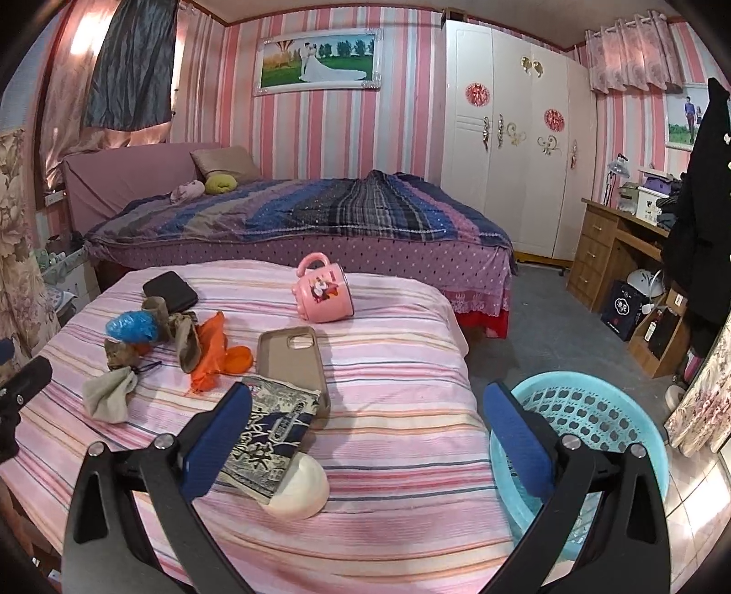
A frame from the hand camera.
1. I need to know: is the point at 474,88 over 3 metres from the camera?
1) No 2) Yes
1
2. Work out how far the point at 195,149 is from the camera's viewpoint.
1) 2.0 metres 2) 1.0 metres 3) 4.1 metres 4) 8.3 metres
1
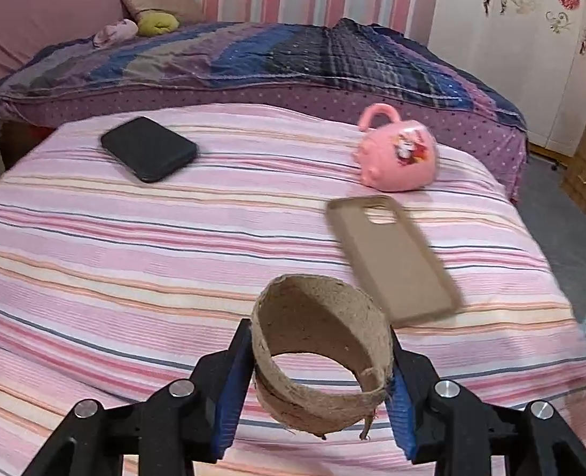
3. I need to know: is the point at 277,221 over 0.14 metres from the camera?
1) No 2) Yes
2
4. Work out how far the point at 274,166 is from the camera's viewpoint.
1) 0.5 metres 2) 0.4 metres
2
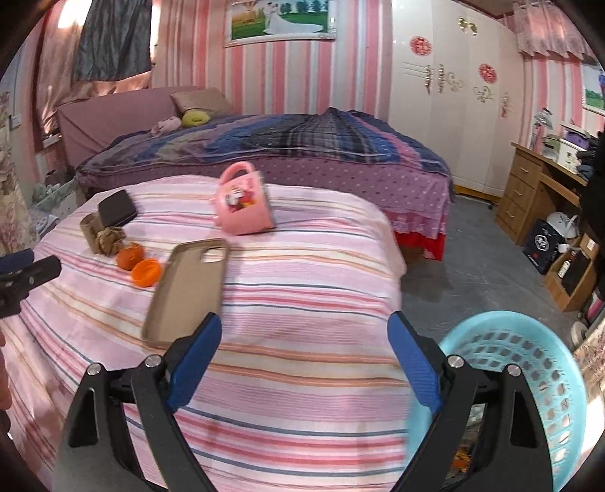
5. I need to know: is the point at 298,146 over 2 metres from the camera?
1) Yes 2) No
2
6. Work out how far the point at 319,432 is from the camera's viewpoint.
0.1 metres
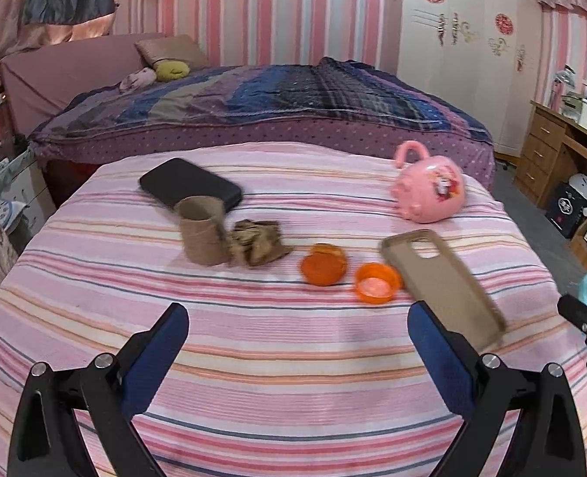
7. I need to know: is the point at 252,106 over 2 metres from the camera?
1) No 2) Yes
1
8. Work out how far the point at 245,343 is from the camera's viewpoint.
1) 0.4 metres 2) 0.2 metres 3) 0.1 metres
2
